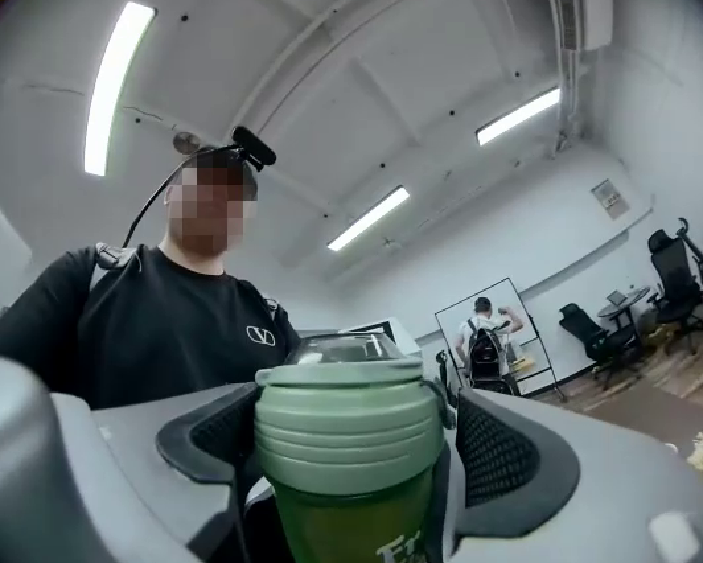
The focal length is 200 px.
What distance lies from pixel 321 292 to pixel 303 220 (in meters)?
1.58

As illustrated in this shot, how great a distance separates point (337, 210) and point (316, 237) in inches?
27.75

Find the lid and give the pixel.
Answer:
(350, 420)

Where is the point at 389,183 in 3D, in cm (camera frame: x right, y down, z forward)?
(52.9, -141.2, 268.4)

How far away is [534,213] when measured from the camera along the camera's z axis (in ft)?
7.54

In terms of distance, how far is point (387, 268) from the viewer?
3.81 metres

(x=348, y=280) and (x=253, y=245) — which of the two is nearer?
(x=253, y=245)

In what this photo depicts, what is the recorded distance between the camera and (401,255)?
12.023 ft

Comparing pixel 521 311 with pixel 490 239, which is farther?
pixel 490 239

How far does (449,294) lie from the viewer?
3.00 m

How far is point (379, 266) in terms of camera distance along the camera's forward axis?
3.92 m

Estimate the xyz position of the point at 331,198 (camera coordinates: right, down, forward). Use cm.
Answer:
(-29.2, -117.0, 272.6)

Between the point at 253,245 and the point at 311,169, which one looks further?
the point at 253,245

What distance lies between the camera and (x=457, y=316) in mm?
2759

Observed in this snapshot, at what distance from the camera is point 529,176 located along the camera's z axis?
236.5 cm

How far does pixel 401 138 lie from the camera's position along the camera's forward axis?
2117 millimetres

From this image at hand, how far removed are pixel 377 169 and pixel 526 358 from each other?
290.9 centimetres

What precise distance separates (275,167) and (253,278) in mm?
1720
